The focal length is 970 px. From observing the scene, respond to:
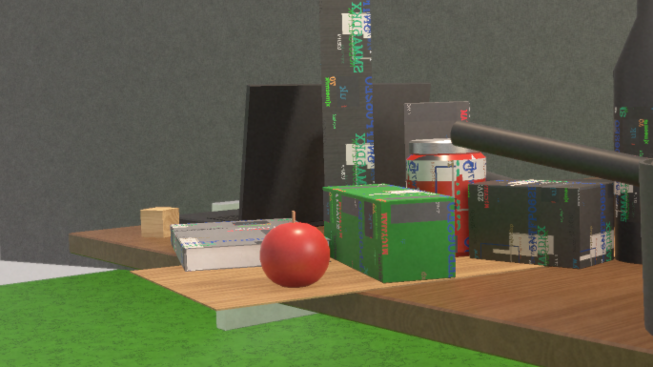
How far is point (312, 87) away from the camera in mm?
1262

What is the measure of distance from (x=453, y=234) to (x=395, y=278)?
0.223 ft

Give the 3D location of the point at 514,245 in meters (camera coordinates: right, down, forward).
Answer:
(0.185, 0.061, 0.959)

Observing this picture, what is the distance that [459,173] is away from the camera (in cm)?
99.6

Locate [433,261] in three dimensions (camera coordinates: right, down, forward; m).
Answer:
(0.097, 0.071, 0.880)

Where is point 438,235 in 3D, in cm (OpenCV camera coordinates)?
(10.1, 4.7, 87.9)

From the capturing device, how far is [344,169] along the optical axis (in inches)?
41.82

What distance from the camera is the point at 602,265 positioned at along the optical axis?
93.9cm

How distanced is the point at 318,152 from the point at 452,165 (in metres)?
0.330

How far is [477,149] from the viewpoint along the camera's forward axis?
797 millimetres

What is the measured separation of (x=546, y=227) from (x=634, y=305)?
0.625ft

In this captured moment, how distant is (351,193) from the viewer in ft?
3.108

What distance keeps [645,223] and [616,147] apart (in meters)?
0.308

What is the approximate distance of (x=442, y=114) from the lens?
125.3cm

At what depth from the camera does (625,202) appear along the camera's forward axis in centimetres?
93.7

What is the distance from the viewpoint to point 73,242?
132.7cm
